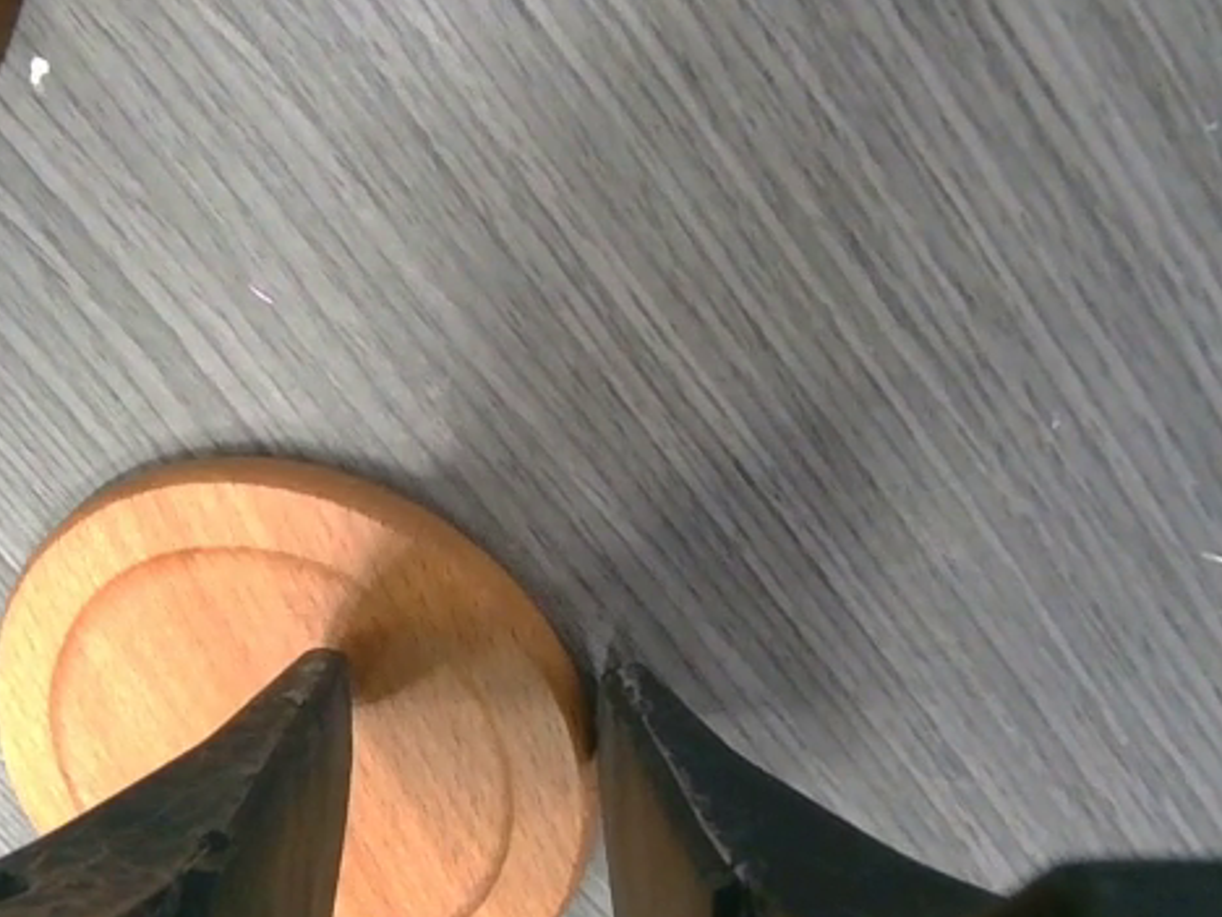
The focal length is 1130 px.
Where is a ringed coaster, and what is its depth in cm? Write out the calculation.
Location: (241, 560)
Edge pixels: (40, 551), (579, 882)
Size in the image = √((579 - 40)² + (882 - 551)²) = 633 px
Real size ≈ 8.7 cm
Depth = focal length · real size / size in the image = 1130 · 8.7 / 633 = 15.5 cm
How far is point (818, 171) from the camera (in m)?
0.12
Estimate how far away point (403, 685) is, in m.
0.15
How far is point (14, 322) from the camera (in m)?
0.15
